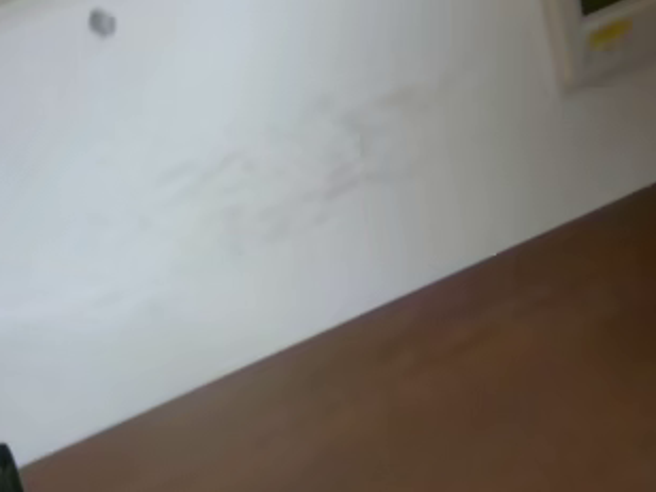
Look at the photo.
Operator: Is the separation between the spot at pixel [265, 299] and the camera under 100 centimetres? (Y/N)
Robot: Y
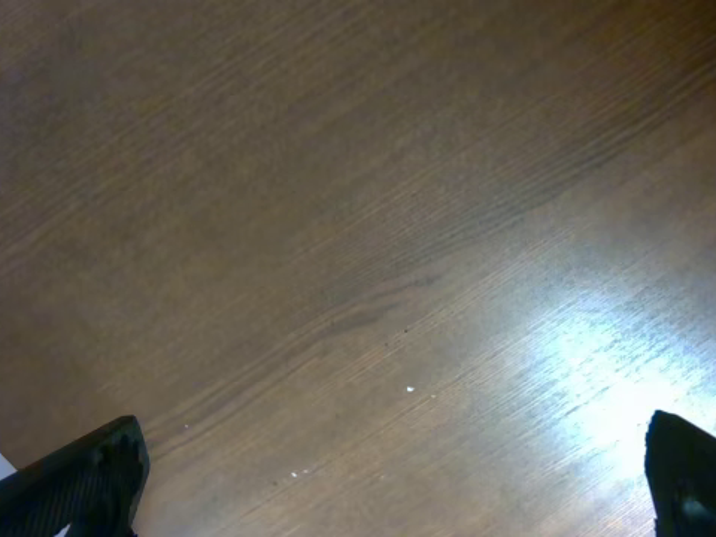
Operator: Is the separation between the spot at pixel [409, 109] and the camera under 20 centimetres? (Y/N)
Robot: N
